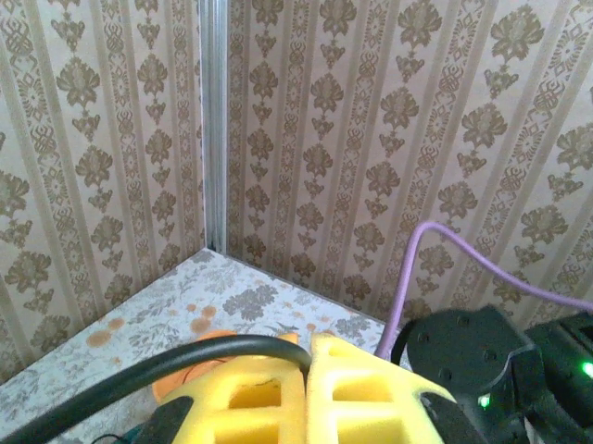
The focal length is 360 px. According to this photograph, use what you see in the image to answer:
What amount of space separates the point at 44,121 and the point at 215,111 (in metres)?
0.345

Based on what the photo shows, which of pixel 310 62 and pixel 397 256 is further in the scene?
pixel 397 256

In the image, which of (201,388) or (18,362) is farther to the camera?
(18,362)

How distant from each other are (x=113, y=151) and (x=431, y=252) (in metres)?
0.619

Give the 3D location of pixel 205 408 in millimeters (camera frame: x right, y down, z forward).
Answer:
(-16, 32, 61)

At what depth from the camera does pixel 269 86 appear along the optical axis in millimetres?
731

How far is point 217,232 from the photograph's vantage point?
950 mm

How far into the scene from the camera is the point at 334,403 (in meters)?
0.062

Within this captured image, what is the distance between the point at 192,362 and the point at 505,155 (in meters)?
0.640

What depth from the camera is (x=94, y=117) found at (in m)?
0.577

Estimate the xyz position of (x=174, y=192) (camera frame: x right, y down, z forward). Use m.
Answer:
(-0.278, -0.066, 0.802)

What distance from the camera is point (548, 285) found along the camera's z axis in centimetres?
63.0

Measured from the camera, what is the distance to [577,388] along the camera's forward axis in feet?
0.772

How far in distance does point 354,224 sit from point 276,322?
0.854 ft

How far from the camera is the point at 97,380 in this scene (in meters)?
0.585

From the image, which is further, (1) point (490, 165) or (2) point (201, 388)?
(1) point (490, 165)

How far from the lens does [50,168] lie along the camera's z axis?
54.4cm
